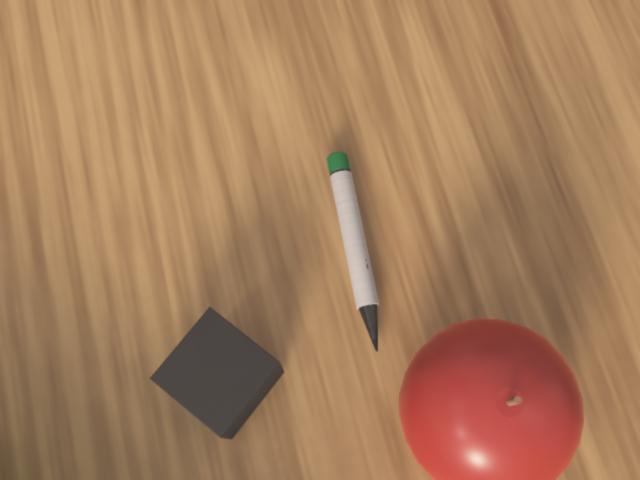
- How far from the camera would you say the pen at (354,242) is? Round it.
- Approximately 31 centimeters.
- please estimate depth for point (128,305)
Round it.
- Approximately 31 centimeters.
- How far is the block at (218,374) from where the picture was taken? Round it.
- Approximately 27 centimeters.
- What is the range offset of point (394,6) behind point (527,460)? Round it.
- Approximately 12 centimeters.
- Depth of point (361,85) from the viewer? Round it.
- Approximately 35 centimeters.
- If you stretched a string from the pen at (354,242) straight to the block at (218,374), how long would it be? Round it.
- Approximately 9 centimeters.
